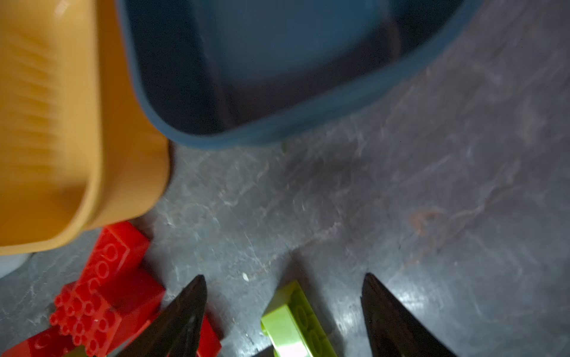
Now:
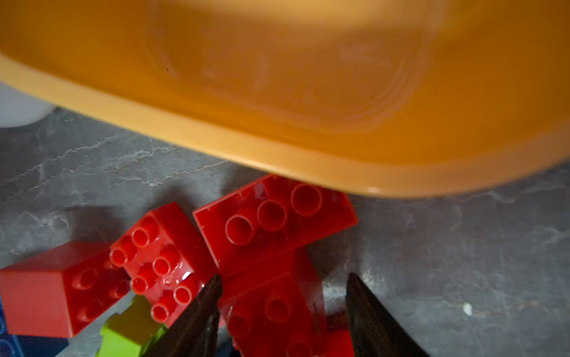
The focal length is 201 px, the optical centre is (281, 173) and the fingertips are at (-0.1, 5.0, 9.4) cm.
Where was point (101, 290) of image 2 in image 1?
[55, 349]
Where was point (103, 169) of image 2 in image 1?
[58, 275]
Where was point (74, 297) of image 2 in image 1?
[36, 353]
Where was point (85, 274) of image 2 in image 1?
[41, 338]
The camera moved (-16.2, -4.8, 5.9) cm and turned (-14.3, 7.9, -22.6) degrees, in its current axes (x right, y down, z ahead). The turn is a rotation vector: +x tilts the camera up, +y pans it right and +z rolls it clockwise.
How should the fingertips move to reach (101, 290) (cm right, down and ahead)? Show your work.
Same point in image 1: (55, 349)
Lens distortion: small
With the camera's turn undone = (55, 349) rotated by (14.3, -7.9, 22.6) degrees = (-30, 196)
Disparity in x = -30 − 101 = -131 px
Pixels from centre = -30 − 281 = -311 px
Depth = (focal length × move right − pixels from centre × move ahead) ÷ disparity = (201 × (-16.2) − (-311) × 5.9) ÷ (-131) = (-3256.2 − (-1834.9)) ÷ (-131) = -1421.3 ÷ (-131) = 10.8 cm
Right of the camera ≈ -9.7 cm
Down from the camera ≈ 5.9 cm
From the fingertips = (right, down, depth) − fingertips = (-9.7, 5.9, 10.8) − (-0.1, 5.0, 9.4) = (-9.6, 0.9, 1.4) cm
Between the fingers? no
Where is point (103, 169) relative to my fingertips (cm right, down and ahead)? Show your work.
Same point in image 1: (58, 275)
Lens distortion: small
With the camera's turn undone = (58, 275) rotated by (14.3, -7.9, 22.6) degrees = (-20, 123)
Disparity in x = -20 − 103 = -123 px
Pixels from centre = -20 − 281 = -301 px
Depth = (focal length × move right − pixels from centre × move ahead) ÷ disparity = (201 × (-16.2) − (-301) × 5.9) ÷ (-123) = (-3256.2 − (-1775.9)) ÷ (-123) = -1480.3 ÷ (-123) = 12.0 cm
Right of the camera = (x − centre x) × depth ÷ focal length = (103 − 281) × 12.0 ÷ 201 = -10.6 cm
Down from the camera = (y − centre y) × depth ÷ focal length = (169 − 173) × 12.0 ÷ 201 = -0.2 cm
From the fingertips = (right, down, depth) − fingertips = (-10.6, -0.2, 12.0) − (-0.1, 5.0, 9.4) = (-10.5, -5.2, 2.6) cm
Between the fingers? no
